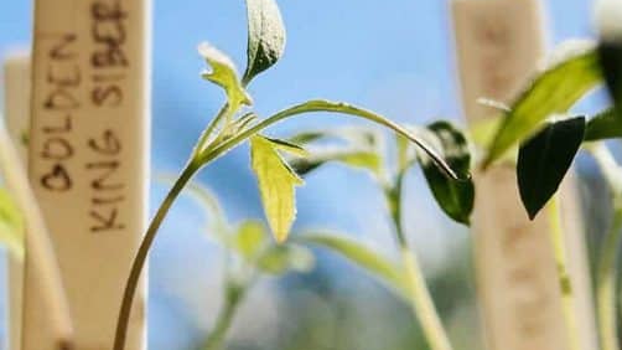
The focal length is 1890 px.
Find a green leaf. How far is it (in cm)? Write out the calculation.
Position in the image: (361, 116)
Edge pixels: (284, 108), (452, 170)
Apparent span = √((452 − 284)² + (170 − 108)²) = 179 px
Real span ≈ 2.6 cm
Distance from the camera = focal length × real span ÷ apparent span = 1890 × 2.6 ÷ 179 = 27.5 cm
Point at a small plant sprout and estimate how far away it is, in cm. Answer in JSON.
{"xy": [258, 144], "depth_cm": 28.7}
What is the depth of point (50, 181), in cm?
31.5
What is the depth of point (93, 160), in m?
0.314
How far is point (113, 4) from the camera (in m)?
0.321
